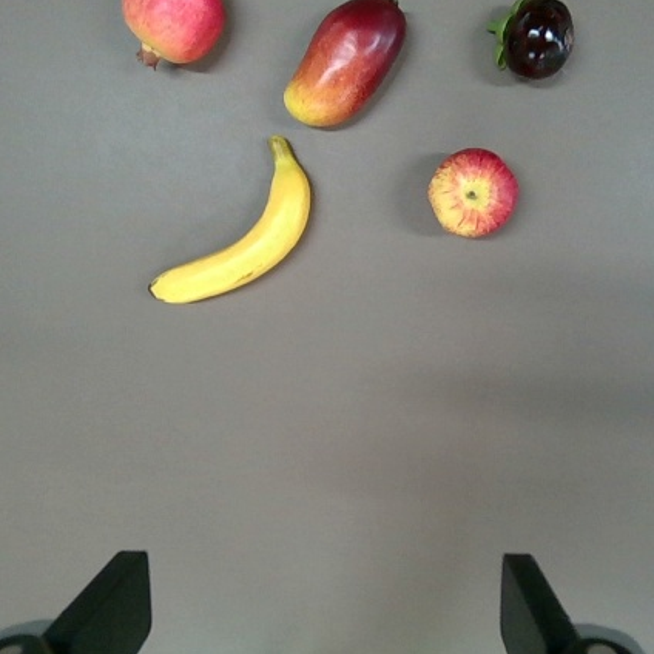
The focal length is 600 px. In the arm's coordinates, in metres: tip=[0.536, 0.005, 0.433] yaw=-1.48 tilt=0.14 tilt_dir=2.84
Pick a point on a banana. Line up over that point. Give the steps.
Banana: pixel (212, 275)
Where the gripper would land: (376, 324)
Error right in the picture ~ -0.150 m
Error up in the picture ~ 0.054 m
Picture right, in the arm's axes = (cos(yaw), sin(yaw)) = (cos(-1.48), sin(-1.48)) = (0.091, -0.996)
Picture up, in the arm's axes = (-sin(yaw), cos(yaw)) = (0.996, 0.091)
Move = error right * picture right + error up * picture up = -0.150 * (0.091, -0.996) + 0.054 * (0.996, 0.091) = (0.040, 0.154) m
Target = tip + move = (0.536, 0.005) + (0.040, 0.154) = (0.576, 0.159) m
Distance to move = sqrt(0.040**2 + 0.154**2) = 0.159 m
Lined up to begin with (within 0.02 m)? 0.159 >= 0.02, so no
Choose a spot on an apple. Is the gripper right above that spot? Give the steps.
Apple: pixel (472, 190)
Where the gripper would land: (376, 324)
Error right in the picture ~ 0.083 m
Error up in the picture ~ 0.123 m
Picture right, in the arm's axes = (cos(yaw), sin(yaw)) = (cos(-1.48), sin(-1.48)) = (0.091, -0.996)
Picture up, in the arm's axes = (-sin(yaw), cos(yaw)) = (0.996, 0.091)
Move = error right * picture right + error up * picture up = 0.083 * (0.091, -0.996) + 0.123 * (0.996, 0.091) = (0.130, -0.071) m
Target = tip + move = (0.536, 0.005) + (0.130, -0.071) = (0.666, -0.066) m
Distance to move = sqrt(0.130**2 + (-0.071)**2) = 0.148 m
Lined up (within 0.02 m)? 0.148 >= 0.02, so no
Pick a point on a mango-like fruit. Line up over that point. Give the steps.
Mango-like fruit: pixel (355, 43)
Where the gripper would land: (376, 324)
Error right in the picture ~ -0.011 m
Error up in the picture ~ 0.239 m
Picture right, in the arm's axes = (cos(yaw), sin(yaw)) = (cos(-1.48), sin(-1.48)) = (0.091, -0.996)
Picture up, in the arm's axes = (-sin(yaw), cos(yaw)) = (0.996, 0.091)
Move = error right * picture right + error up * picture up = -0.011 * (0.091, -0.996) + 0.239 * (0.996, 0.091) = (0.237, 0.033) m
Target = tip + move = (0.536, 0.005) + (0.237, 0.033) = (0.773, 0.038) m
Distance to move = sqrt(0.237**2 + 0.033**2) = 0.239 m
Lined up to begin with (within 0.02 m)? 0.239 >= 0.02, so no
